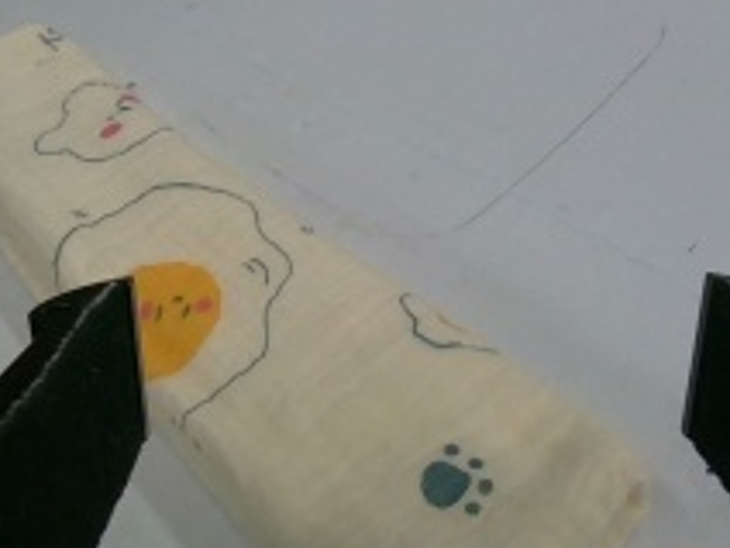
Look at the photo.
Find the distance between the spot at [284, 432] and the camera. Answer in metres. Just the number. 0.166
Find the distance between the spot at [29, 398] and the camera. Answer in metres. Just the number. 0.071
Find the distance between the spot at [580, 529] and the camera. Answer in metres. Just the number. 0.141
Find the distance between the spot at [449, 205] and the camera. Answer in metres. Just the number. 0.237
